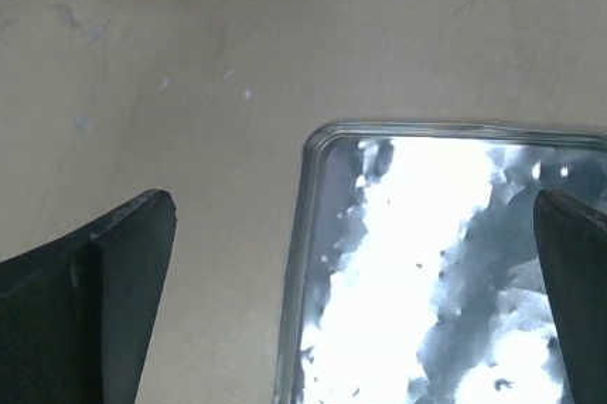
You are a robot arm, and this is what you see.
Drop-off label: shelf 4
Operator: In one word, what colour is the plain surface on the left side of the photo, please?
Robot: Beige
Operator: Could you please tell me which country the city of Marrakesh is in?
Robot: Morocco
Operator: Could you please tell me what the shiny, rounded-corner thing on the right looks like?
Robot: It looks like a silver metal tray or tin lid with a raised rim.
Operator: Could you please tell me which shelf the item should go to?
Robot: Shelf 4
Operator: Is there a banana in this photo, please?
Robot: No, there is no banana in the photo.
Operator: Would the hand remain short of the silver tin lid located at (457, 284) following a 100 millimetres forward move along its axis?
Robot: no
